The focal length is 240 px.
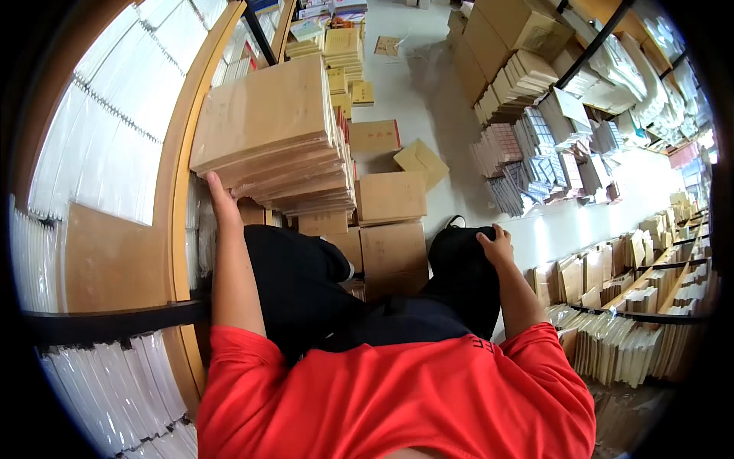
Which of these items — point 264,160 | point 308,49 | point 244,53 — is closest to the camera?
point 264,160

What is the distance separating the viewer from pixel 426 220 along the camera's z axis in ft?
3.73

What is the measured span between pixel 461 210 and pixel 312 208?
0.78 m

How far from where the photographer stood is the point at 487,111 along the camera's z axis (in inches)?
44.52

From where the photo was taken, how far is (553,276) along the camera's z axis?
1.00 meters

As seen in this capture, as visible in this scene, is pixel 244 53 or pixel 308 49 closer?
pixel 244 53

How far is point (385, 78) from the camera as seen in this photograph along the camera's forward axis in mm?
1414

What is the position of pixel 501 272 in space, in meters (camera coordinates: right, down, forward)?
(0.312, 0.131, 0.481)

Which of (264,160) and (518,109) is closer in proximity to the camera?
(264,160)

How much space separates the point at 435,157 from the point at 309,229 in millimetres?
734

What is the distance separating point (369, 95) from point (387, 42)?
1.939 ft

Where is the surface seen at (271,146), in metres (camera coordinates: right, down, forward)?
(-0.154, -0.111, 0.337)

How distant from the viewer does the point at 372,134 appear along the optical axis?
3.758 feet

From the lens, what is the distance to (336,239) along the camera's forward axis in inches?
37.39

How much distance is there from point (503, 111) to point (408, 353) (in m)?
1.27

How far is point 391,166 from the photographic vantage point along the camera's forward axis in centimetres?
115.0

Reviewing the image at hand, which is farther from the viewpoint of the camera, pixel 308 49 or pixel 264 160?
pixel 308 49

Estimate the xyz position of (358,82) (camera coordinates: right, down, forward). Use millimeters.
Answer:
(-70, -840, 1294)

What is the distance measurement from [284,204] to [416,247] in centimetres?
52.8

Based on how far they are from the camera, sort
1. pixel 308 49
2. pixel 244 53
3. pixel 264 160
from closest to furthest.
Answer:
1. pixel 264 160
2. pixel 244 53
3. pixel 308 49

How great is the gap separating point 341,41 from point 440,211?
1106 mm

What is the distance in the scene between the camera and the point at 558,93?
0.75 metres

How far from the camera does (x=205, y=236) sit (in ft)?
1.55
